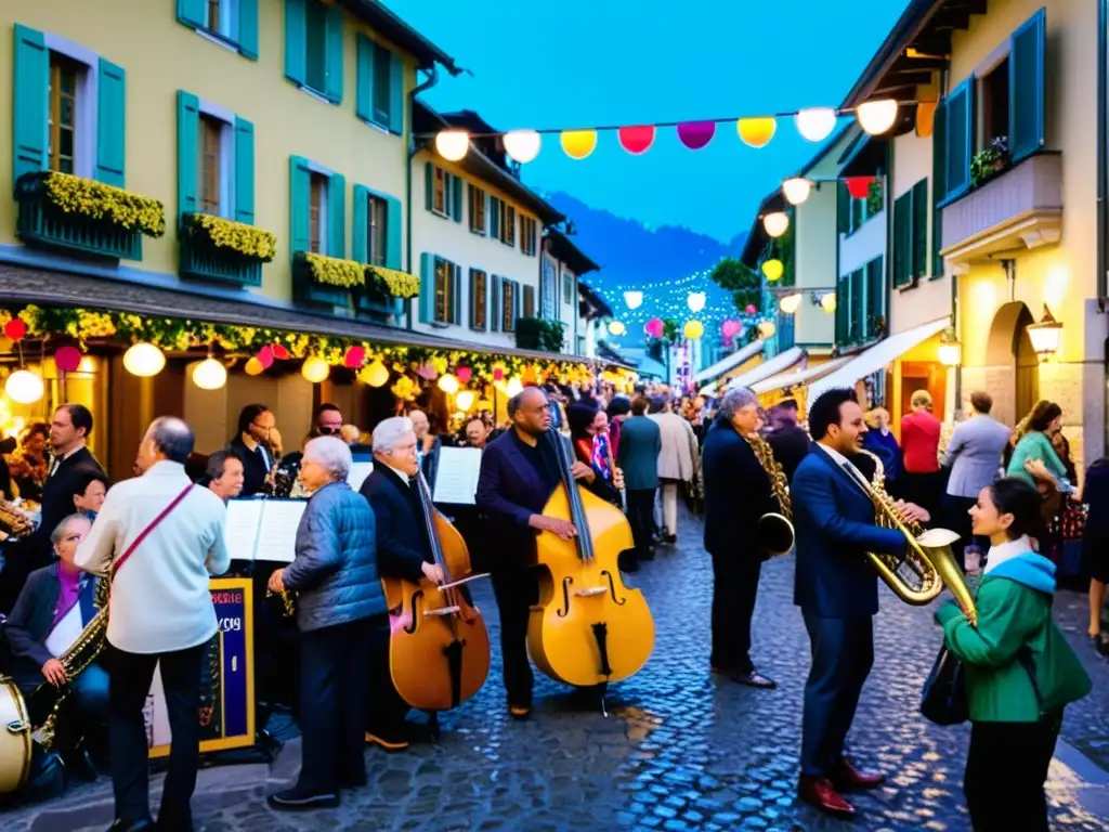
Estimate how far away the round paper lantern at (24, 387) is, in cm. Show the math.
Endpoints: (4, 387), (44, 387)
True span ~ 32.2 cm
Span in pixels = 44 - 4 = 40 px
Focal length ~ 1180 px
Depth = focal length * true span / span in pixels = 1180 * 32.2 / 40 = 949.9 cm
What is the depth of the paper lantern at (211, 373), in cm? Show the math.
Endpoints: (191, 373), (227, 373)
True span ~ 34.3 cm
Span in pixels = 227 - 191 = 36 px
Depth = focal length * true span / span in pixels = 1180 * 34.3 / 36 = 1124.3 cm
